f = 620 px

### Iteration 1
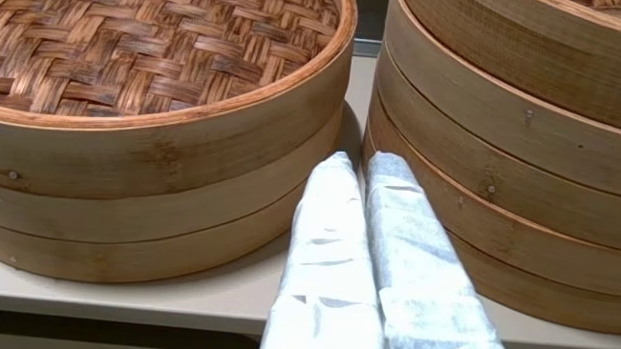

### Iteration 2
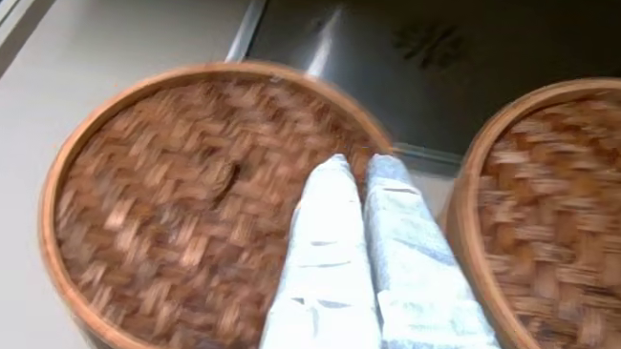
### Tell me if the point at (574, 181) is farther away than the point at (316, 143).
no

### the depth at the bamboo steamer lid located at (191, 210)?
473 mm

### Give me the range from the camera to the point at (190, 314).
426 mm

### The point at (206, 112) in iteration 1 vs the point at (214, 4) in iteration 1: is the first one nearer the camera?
yes

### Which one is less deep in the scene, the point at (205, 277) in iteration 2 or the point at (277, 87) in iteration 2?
the point at (205, 277) in iteration 2

